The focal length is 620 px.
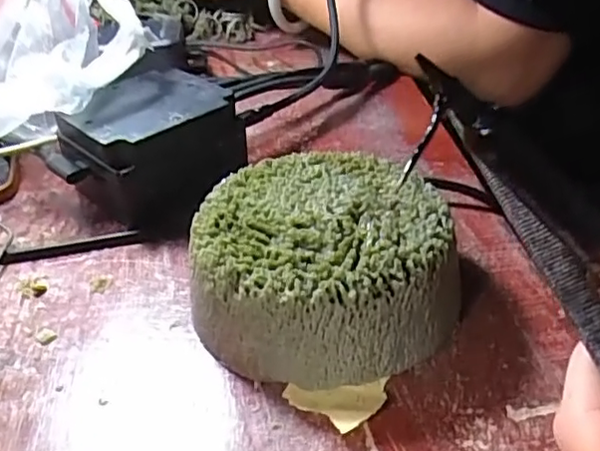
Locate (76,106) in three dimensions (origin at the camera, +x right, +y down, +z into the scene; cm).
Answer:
(-11.6, -6.2, 32.2)

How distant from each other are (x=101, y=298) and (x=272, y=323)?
0.10m

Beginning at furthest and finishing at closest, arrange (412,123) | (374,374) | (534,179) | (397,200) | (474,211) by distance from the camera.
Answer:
(534,179)
(412,123)
(474,211)
(397,200)
(374,374)

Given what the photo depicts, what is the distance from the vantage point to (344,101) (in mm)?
431

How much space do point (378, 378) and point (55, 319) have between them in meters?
0.14

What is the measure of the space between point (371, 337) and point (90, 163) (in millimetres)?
183

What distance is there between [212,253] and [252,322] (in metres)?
0.03

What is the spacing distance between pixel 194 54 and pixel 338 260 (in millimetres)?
279

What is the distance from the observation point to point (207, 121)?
0.32 meters

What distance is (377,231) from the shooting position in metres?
0.23

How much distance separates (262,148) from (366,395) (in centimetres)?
20.2

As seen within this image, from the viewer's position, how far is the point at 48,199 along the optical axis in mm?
354

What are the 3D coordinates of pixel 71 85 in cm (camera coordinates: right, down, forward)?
(-11.3, -6.9, 30.5)

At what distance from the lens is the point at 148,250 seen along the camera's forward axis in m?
0.30

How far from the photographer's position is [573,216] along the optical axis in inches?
24.61

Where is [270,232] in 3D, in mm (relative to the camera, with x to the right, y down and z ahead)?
(-11, 3, 234)

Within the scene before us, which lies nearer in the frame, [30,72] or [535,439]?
[535,439]

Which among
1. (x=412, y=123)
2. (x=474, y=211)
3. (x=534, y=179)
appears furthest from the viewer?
(x=534, y=179)

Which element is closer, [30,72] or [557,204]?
[30,72]

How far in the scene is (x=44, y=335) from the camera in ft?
0.85

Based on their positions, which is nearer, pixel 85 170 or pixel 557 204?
pixel 85 170

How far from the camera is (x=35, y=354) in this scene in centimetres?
25.0

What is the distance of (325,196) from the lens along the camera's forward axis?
248 millimetres
